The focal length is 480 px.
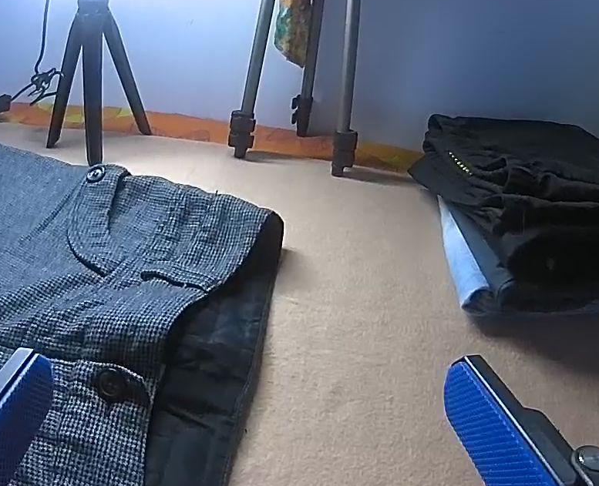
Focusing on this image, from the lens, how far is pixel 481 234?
351mm

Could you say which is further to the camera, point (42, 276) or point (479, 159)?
point (479, 159)

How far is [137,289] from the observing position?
0.291 meters

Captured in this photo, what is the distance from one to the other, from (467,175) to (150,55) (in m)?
0.399

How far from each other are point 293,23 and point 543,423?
1.549ft

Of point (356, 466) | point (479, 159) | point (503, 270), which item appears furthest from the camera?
point (479, 159)

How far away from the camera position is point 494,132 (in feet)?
1.487

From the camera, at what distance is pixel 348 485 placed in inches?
9.16

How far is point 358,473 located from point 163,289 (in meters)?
0.165

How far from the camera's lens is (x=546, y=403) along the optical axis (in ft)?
0.957

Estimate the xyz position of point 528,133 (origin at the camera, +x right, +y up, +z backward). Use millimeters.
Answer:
(244, 110, -451)

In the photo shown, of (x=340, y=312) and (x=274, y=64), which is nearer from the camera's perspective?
(x=340, y=312)

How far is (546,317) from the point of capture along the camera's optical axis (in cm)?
36.3

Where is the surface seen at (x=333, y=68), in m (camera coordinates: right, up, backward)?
(0.043, 0.205, -0.536)

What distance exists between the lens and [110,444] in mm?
213

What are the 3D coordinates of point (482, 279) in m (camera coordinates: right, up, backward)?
(0.138, -0.029, -0.337)

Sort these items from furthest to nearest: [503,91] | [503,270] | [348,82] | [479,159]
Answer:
[503,91] → [348,82] → [479,159] → [503,270]

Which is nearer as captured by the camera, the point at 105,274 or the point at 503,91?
the point at 105,274

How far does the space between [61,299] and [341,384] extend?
187 millimetres

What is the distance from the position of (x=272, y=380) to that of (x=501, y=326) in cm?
18.9

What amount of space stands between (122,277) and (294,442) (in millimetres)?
161

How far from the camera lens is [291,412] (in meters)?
0.266

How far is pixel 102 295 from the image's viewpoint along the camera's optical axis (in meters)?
0.285
